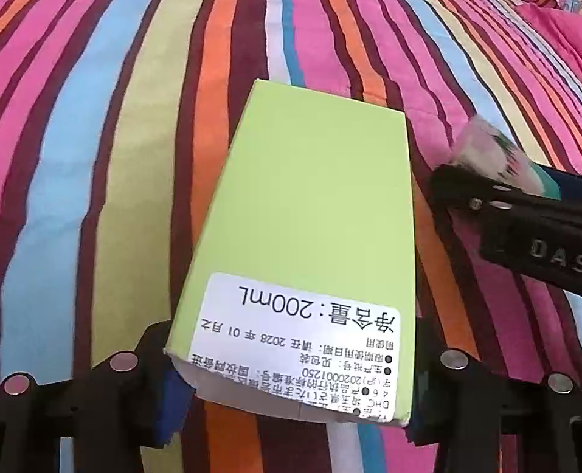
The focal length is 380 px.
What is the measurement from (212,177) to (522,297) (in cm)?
16.4

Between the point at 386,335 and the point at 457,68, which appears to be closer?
the point at 386,335

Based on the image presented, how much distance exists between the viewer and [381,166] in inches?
3.33

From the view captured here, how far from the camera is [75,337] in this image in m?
0.11

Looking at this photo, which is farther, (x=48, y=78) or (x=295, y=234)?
(x=48, y=78)

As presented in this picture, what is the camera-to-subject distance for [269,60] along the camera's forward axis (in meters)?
0.21

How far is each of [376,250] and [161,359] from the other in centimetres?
5.1

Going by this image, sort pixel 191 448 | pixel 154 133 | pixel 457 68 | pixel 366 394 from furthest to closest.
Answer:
pixel 457 68
pixel 154 133
pixel 191 448
pixel 366 394

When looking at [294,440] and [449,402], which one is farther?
[294,440]

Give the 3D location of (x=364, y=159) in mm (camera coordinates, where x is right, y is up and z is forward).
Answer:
(17, 18, 85)

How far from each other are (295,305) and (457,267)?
12.7cm

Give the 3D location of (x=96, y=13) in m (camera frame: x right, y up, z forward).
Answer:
(-0.138, 0.154, 0.202)

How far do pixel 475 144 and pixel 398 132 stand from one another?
0.11m

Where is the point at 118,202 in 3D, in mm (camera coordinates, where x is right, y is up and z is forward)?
(-71, 13, 141)

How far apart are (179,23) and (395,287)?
0.23m

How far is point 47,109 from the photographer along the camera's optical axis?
0.15m

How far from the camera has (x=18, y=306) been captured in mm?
109

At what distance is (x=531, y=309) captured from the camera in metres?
0.16

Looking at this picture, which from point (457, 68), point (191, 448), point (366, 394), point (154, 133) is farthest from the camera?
point (457, 68)

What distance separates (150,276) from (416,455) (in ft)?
0.39

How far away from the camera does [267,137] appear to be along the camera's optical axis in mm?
85

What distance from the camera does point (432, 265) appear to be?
163 millimetres

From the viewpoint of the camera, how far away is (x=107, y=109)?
16.2 cm
